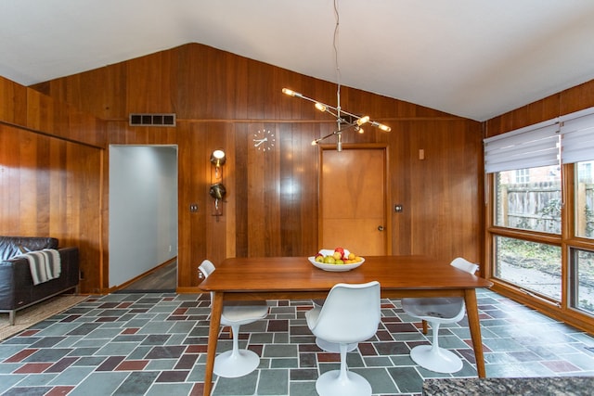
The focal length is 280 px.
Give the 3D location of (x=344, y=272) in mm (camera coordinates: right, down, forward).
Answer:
(371, 577, 2145)

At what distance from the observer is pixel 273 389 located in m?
1.91

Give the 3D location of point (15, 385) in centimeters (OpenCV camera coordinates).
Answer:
(-197, 131, 193)

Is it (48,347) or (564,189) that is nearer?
(48,347)

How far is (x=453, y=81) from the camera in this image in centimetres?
317

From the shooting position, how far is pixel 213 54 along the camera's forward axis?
12.7ft

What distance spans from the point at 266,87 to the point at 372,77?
56.6 inches

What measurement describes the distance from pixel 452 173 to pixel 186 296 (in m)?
4.08

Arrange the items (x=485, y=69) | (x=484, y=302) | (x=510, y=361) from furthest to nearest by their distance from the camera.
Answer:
(x=484, y=302) → (x=485, y=69) → (x=510, y=361)

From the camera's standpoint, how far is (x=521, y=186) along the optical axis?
3.48 m

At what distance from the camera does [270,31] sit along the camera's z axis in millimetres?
3137

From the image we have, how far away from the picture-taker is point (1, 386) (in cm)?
192

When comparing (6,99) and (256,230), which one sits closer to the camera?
(6,99)

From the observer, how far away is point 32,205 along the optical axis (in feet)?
12.2

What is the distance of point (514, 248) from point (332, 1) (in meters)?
3.67

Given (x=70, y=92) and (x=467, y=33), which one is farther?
(x=70, y=92)

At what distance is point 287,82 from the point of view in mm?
3891

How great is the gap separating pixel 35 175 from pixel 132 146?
1234 millimetres

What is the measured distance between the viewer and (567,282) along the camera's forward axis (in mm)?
2875

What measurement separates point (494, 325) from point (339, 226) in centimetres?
202

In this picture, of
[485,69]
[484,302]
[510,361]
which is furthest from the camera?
[484,302]

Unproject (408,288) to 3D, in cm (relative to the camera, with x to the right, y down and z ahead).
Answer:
(72, 59, 178)

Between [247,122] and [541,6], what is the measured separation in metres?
3.12
